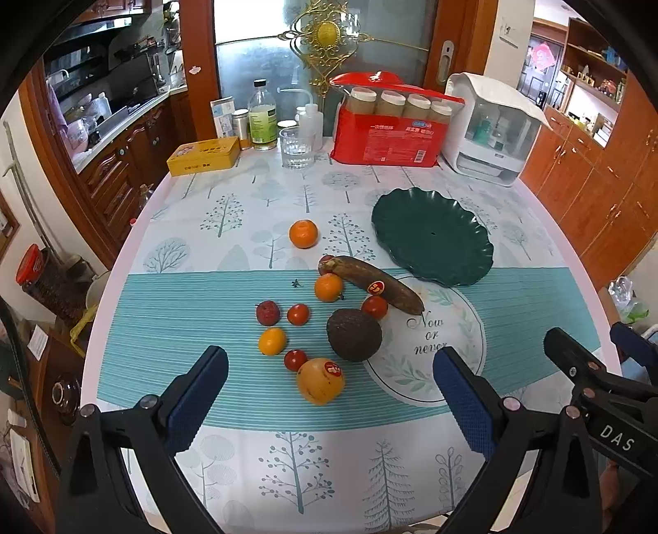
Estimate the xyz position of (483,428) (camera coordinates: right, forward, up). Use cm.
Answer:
(5.2, 6.2, -5.0)

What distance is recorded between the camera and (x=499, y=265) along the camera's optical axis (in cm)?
41.5

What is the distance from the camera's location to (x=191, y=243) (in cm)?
40.3

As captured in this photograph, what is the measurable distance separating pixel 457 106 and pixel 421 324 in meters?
0.54

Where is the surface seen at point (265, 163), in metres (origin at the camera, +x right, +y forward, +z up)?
(-0.154, 0.565, 0.284)

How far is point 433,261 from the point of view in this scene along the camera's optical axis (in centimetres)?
40.0

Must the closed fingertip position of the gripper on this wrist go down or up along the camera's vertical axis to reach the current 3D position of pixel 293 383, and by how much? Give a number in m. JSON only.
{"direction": "down", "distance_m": 0.092}

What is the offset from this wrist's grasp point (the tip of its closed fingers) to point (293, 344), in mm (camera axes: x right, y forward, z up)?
(-43, 184, -50)

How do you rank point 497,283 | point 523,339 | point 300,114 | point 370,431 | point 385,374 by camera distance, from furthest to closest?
point 300,114 > point 497,283 > point 523,339 > point 385,374 > point 370,431

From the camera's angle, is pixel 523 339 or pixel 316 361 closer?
pixel 316 361

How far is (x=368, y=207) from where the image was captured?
0.48 meters

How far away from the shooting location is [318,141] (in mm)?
597

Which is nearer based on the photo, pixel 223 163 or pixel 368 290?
pixel 368 290

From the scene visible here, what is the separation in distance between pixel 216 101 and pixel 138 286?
0.54 metres

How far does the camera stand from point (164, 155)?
4.905 ft

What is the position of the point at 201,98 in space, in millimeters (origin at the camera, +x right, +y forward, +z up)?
(-358, 518, 511)

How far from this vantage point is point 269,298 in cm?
35.0

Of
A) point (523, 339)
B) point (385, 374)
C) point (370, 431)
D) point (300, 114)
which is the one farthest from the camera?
point (300, 114)

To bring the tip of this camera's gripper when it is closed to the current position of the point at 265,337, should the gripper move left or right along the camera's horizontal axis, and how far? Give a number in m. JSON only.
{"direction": "left", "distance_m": 0.074}

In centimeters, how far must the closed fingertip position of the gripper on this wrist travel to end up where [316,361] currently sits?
13.8

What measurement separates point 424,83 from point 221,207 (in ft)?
2.21

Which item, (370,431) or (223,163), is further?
(223,163)

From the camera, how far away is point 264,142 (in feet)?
1.93

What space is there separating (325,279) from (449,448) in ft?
0.92

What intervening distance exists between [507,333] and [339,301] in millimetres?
285

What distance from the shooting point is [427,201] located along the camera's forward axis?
0.48 meters

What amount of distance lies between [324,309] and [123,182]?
61.02 inches
